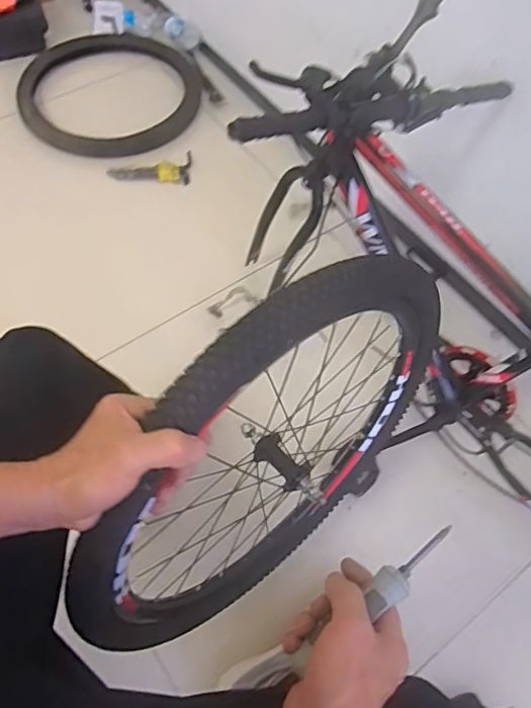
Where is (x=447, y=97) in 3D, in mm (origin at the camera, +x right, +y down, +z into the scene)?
(269, -379, 831)

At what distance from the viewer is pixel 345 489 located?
86.5 cm

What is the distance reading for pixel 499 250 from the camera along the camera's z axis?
3.610 feet

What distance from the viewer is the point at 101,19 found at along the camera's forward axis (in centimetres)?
164.6

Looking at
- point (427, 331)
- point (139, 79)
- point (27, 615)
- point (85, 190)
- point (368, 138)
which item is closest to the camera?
point (27, 615)

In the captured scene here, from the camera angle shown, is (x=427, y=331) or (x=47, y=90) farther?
(x=47, y=90)

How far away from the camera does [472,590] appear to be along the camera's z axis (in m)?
0.958

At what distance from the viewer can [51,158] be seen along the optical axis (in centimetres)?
144.6

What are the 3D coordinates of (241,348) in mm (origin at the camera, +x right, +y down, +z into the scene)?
(-19, -4, 431)

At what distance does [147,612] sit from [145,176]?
3.550ft

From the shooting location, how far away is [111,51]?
161.6 cm

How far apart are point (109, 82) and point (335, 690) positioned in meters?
1.605

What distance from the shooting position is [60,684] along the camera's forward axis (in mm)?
460

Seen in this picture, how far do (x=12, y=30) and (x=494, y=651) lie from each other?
6.073 feet

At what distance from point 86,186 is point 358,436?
99.2cm

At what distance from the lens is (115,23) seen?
1639 millimetres

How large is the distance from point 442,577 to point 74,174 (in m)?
1.236

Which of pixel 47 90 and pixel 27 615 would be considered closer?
pixel 27 615

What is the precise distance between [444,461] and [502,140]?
0.594 m

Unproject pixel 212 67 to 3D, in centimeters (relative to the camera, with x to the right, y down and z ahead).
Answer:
(-14.9, -81.2, 159.4)

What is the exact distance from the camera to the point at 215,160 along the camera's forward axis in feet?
4.631

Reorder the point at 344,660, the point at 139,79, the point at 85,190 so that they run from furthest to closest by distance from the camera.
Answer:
the point at 139,79 → the point at 85,190 → the point at 344,660

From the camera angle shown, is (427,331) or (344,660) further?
(427,331)
